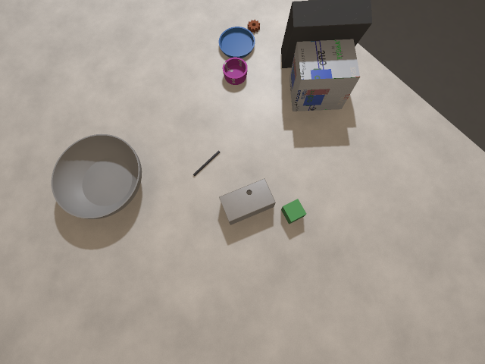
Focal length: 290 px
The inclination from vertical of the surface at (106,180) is 90 degrees.
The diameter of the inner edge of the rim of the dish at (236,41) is 52 millimeters.
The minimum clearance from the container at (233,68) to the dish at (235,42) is 9 millimeters.
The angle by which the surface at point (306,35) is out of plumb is 14 degrees.
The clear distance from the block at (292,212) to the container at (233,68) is 195 millimeters.
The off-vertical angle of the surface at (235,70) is 90 degrees.
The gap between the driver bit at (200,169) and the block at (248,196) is 51 millimeters.
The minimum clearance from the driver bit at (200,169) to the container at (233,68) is 108 millimeters.
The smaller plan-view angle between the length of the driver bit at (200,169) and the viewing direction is 49 degrees.
